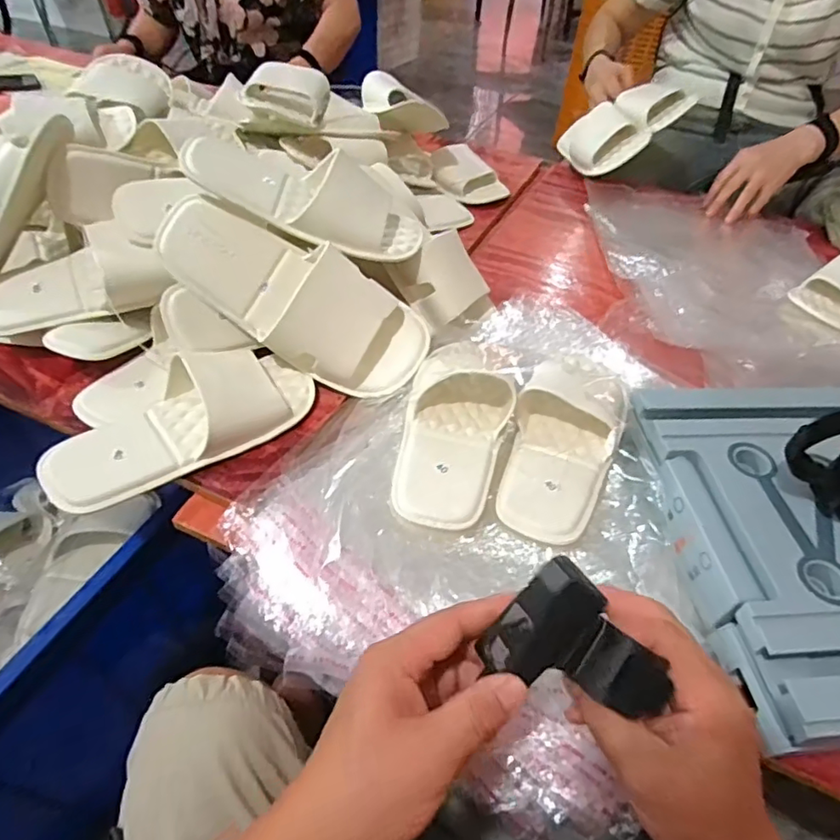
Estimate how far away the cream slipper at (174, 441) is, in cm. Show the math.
Edge pixels: (40, 488), (311, 377)
Physical span across the view ≈ 26.8 cm
Span in pixels = √((311 − 40)² + (488 − 377)²) = 293 px
Focal length ≈ 560 px
Depth = focal length × physical span / span in pixels = 560 × 26.8 / 293 = 51.2 cm
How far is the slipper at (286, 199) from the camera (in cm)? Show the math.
Edge pixels: (184, 143), (423, 236)
Physical span across the view ≈ 25.9 cm
Span in pixels = √((423 − 184)² + (236 − 143)²) = 256 px
Depth = focal length × physical span / span in pixels = 560 × 25.9 / 256 = 56.7 cm
